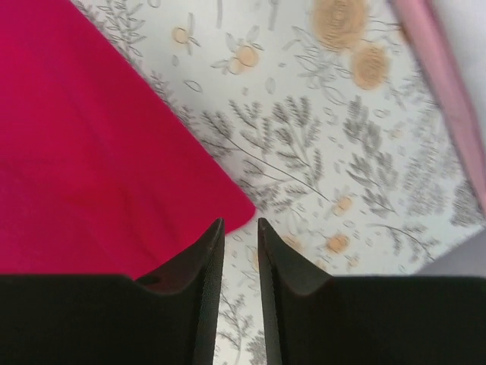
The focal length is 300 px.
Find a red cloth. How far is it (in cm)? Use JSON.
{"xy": [110, 188], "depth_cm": 20.1}
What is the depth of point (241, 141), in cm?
21.0
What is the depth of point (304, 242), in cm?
25.3
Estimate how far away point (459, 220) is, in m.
0.280
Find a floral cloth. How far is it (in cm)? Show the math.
Pixel: (304, 94)
Endpoints: (221, 164), (393, 14)
Apparent size = sqrt((393 - 221)**2 + (164 - 14)**2) = 228 px
Physical size ~ 15.4 cm
Distance = focal length * physical size / apparent size = 300 * 15.4 / 228 = 20.3 cm
